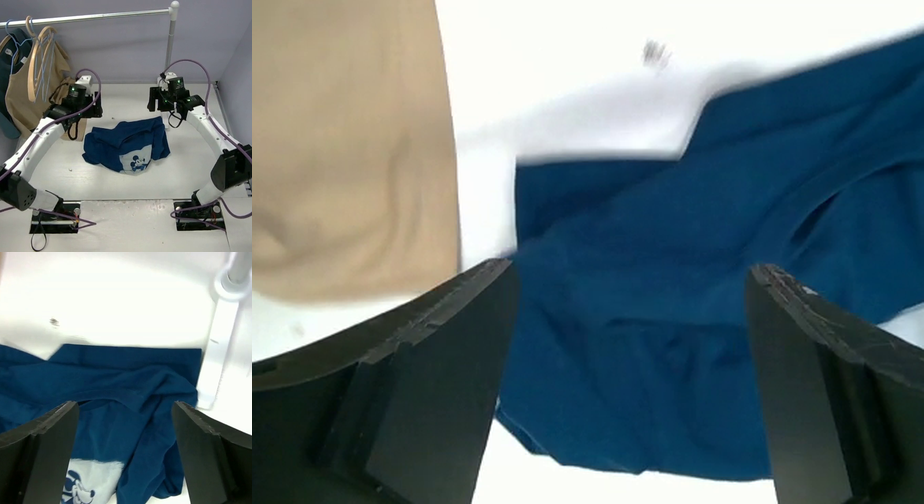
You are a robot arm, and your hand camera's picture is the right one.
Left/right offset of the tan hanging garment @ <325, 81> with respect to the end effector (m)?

left by 0.200 m

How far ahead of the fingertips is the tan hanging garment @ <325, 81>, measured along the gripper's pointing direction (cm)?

19.4 cm

